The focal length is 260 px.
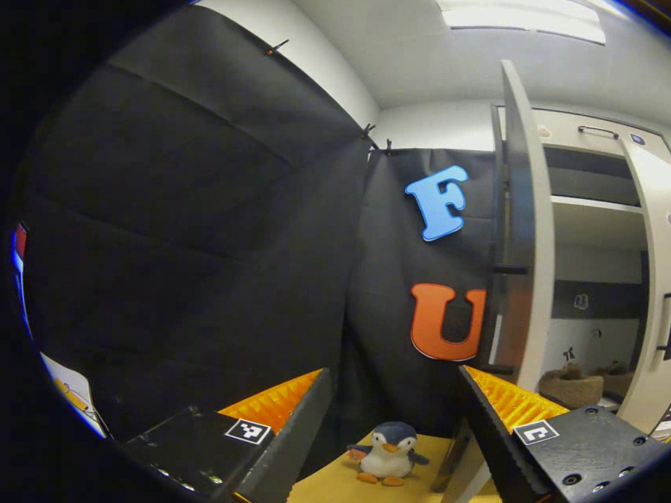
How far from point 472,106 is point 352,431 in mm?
2640

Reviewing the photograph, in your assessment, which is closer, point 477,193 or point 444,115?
point 477,193

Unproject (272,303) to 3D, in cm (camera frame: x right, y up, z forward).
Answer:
(-19.7, -17.4, 74.7)

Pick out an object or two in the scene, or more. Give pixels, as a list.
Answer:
- toy penguin (386, 453)

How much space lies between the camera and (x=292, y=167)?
0.780 m

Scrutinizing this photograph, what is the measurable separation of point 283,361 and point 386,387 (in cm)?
42.1

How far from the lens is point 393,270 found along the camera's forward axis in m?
0.987

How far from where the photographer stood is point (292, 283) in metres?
0.816

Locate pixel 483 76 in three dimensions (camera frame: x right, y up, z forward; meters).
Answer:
(1.007, 1.608, 1.286)

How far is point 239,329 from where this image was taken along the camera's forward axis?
0.645m

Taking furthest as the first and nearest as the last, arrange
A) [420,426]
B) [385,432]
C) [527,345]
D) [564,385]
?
[420,426] > [385,432] > [564,385] > [527,345]

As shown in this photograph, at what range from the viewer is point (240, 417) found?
0.086 m

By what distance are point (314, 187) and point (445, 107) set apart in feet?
5.588

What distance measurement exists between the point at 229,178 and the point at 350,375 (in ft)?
3.010

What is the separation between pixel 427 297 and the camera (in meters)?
0.879

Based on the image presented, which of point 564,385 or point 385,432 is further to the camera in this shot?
point 385,432

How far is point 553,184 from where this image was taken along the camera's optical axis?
1.595 ft

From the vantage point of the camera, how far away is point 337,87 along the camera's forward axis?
60.10 inches
